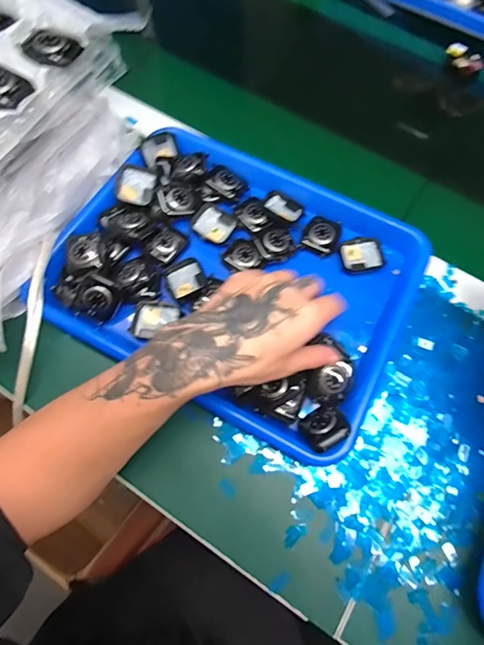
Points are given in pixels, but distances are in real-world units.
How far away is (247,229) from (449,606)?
0.366 m

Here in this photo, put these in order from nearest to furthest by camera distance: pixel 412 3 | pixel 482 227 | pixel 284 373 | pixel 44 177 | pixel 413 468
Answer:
pixel 284 373 → pixel 413 468 → pixel 44 177 → pixel 482 227 → pixel 412 3

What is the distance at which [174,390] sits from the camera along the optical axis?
270 mm

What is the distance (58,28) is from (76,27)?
0.054ft

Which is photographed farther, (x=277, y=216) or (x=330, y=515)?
(x=277, y=216)

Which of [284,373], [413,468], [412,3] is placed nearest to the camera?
[284,373]

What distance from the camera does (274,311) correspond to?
286mm

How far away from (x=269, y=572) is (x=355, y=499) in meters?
0.087

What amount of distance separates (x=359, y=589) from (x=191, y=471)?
159 millimetres

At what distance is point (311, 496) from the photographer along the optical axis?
340mm

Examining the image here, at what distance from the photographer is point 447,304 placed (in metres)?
0.385

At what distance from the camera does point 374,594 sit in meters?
0.314

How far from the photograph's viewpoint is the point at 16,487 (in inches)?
11.97

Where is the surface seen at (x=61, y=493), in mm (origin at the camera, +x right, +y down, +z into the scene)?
(-126, 120, 310)

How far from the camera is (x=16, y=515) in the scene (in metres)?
0.312

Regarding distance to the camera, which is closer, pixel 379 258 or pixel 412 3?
pixel 379 258

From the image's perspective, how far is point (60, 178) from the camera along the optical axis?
391mm

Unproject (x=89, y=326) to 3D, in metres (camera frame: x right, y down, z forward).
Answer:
(-0.141, 0.002, 0.395)

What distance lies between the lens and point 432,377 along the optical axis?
0.363 metres

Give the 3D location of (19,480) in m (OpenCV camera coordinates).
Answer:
(-0.152, 0.107, 0.303)

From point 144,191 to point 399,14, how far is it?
1.570 feet

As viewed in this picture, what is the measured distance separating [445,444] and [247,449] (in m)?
0.174

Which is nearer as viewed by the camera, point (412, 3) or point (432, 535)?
point (432, 535)
